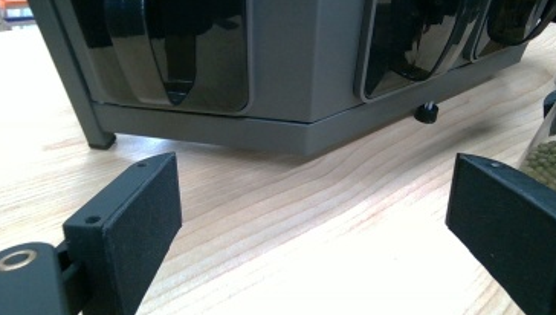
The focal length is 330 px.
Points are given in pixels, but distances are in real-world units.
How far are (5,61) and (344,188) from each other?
347 millimetres

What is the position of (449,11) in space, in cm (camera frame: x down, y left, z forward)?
(-7.5, -8.9, 16.7)

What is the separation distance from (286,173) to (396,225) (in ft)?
0.240

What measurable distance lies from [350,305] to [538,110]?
271 millimetres

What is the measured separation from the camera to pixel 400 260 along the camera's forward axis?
166 mm

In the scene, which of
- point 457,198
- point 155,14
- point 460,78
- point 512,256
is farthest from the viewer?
point 460,78

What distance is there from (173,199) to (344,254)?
0.337ft

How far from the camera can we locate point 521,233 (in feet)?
0.233

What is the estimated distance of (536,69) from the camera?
363 mm

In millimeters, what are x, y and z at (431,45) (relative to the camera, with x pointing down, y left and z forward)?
(-62, -85, 180)

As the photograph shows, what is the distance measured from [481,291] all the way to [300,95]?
0.130 m

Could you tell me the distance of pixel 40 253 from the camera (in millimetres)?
62

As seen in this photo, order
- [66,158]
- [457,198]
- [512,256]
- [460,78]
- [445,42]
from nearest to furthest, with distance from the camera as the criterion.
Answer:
[512,256], [457,198], [445,42], [66,158], [460,78]

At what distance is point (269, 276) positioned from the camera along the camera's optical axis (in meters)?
0.157

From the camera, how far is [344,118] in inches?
7.90

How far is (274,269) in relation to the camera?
0.524 ft

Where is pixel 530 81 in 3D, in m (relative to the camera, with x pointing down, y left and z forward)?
(-0.079, -0.264, 0.337)

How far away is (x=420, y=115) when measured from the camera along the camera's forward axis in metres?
0.267

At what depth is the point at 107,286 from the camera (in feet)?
0.220

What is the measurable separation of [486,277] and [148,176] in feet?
0.535

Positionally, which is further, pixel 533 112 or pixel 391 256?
pixel 533 112

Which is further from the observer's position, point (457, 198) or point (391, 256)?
point (391, 256)

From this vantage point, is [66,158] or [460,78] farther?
[460,78]
